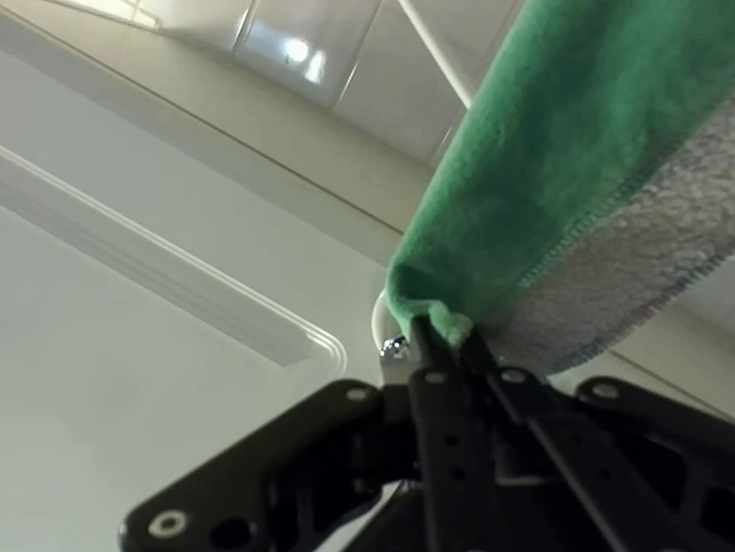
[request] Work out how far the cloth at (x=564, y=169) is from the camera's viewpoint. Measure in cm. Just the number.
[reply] 14.5
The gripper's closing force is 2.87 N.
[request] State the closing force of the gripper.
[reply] 2.87 N
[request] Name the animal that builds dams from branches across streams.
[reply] The beaver
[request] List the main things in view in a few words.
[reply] Gripper, green and grey cloth, white panel, tiles, white rod
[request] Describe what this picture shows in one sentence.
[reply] A black gripper holds a green and grey cloth near a smooth white surface, with shiny pale tiles and a thin white rod in the background.
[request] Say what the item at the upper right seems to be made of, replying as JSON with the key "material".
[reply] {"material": "fabric"}
